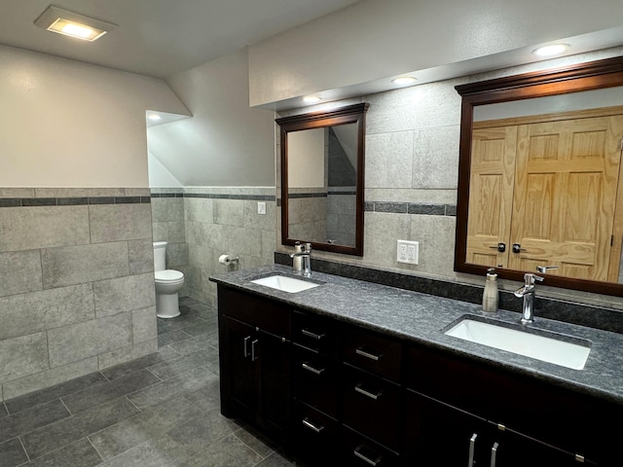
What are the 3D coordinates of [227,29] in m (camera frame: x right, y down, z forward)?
(-0.48, -1.16, 2.10)

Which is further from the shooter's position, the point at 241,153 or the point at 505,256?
the point at 241,153

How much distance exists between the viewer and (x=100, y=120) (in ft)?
9.16

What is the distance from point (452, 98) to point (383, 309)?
1.07 m

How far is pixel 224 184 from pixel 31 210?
1.73 metres

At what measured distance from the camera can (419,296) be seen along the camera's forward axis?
74.2 inches

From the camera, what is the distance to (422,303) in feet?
5.83

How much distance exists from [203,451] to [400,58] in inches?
88.8

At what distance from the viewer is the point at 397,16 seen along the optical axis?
1.69 metres

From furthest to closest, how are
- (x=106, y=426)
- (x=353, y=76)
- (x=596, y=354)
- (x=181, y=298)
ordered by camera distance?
(x=181, y=298) > (x=106, y=426) > (x=353, y=76) > (x=596, y=354)

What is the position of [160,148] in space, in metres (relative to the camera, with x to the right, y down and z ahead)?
(-1.66, -0.94, 4.05)

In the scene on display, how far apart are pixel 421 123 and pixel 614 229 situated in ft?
3.11

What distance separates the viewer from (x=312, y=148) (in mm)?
2441

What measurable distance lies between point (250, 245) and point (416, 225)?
6.89ft

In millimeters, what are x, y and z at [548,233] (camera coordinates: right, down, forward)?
(1012, 2, 1572)

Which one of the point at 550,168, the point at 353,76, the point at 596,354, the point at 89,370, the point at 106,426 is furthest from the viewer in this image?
the point at 89,370

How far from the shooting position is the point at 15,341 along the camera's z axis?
8.23 ft

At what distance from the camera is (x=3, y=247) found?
8.00 feet

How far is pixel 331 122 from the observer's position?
227cm

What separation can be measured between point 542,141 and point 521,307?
2.37 feet

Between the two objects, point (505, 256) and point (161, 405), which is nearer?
point (505, 256)

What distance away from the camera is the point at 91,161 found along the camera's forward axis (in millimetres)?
2768

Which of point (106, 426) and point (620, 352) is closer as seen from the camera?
point (620, 352)
